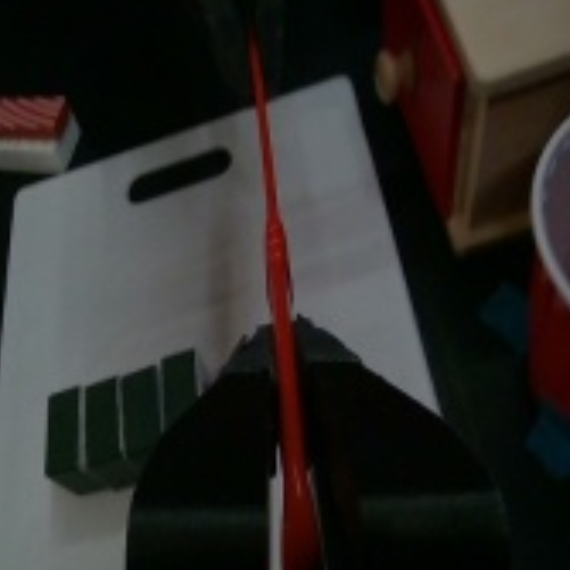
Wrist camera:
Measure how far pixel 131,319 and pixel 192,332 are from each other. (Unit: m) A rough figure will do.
0.05 m
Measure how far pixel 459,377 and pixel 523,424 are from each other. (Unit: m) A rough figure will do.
0.04 m
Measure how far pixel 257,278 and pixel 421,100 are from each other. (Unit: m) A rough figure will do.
0.14 m
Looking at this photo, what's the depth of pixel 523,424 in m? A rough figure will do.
0.30 m
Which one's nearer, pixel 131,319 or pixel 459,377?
pixel 459,377
